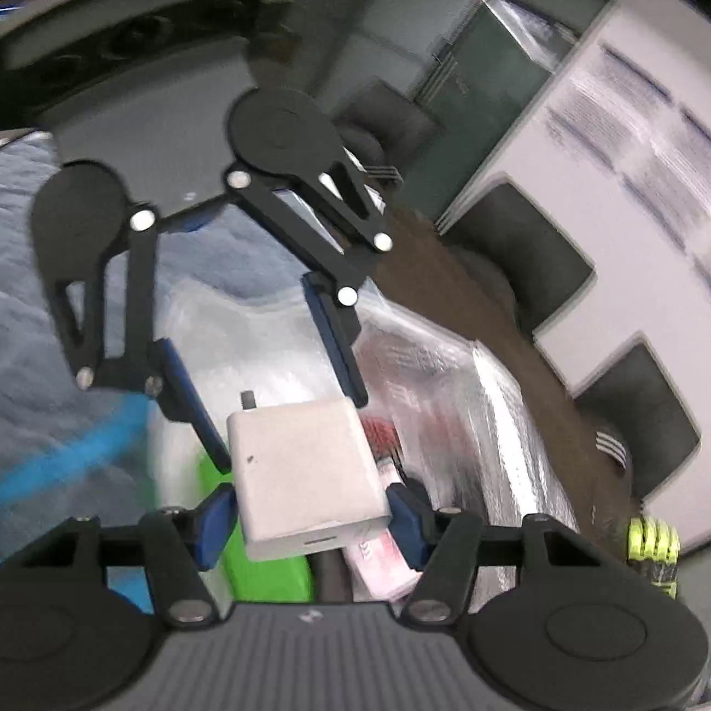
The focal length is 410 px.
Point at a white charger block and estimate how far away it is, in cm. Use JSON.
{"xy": [305, 470], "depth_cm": 12.5}
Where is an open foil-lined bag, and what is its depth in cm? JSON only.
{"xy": [475, 394], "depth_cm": 36.4}
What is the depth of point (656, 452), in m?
0.946
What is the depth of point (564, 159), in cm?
192.2
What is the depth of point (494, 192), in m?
1.097
